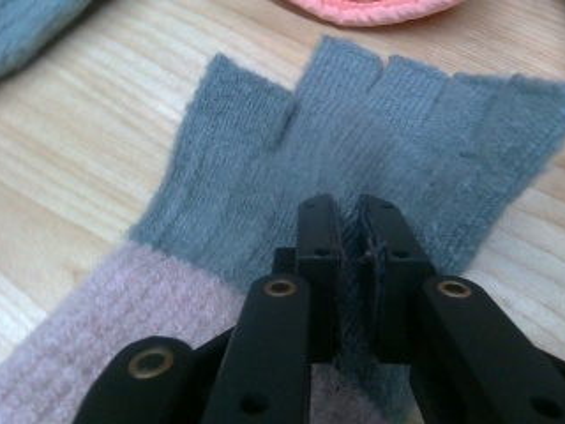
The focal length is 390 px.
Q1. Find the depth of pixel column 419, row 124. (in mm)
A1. 107 millimetres.

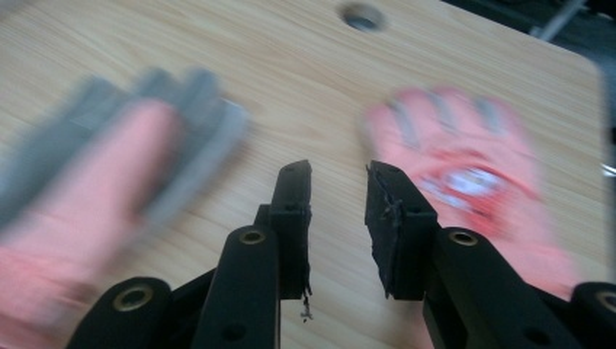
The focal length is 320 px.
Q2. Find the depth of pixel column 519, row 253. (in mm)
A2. 162 millimetres.

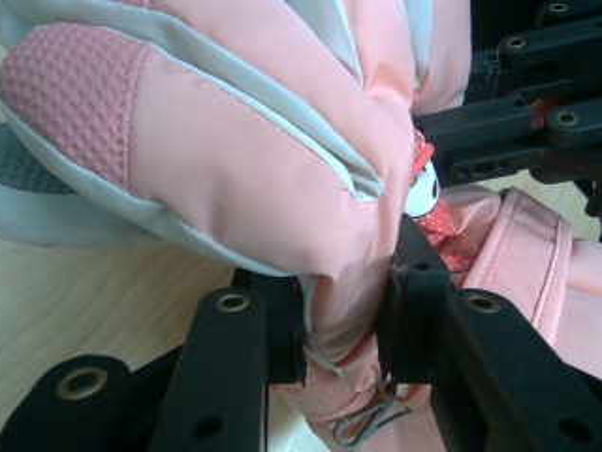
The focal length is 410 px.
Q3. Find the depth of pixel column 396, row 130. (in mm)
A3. 84 millimetres.

